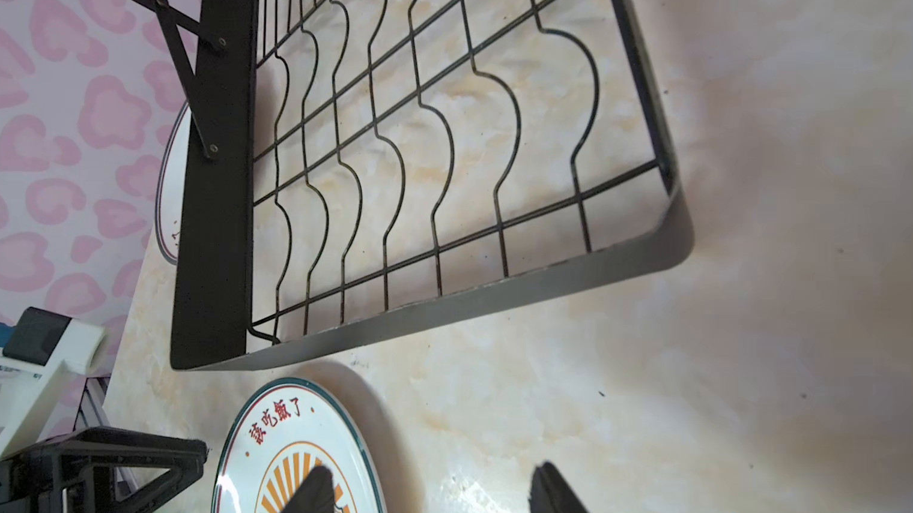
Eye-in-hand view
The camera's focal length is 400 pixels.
Input: How far should the end effector advance along its axis to be level with the black dish rack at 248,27? Report lengths in metres. Number only.
Output: 0.347
Input: For the hand to aim right at the black dish rack, up or down according to its camera?
Output: up
Input: Which way is the cream plate at 292,430 from the fingertips, left or right, and how far? Report lengths in metres. Number only. Positive means right.
Output: -0.096
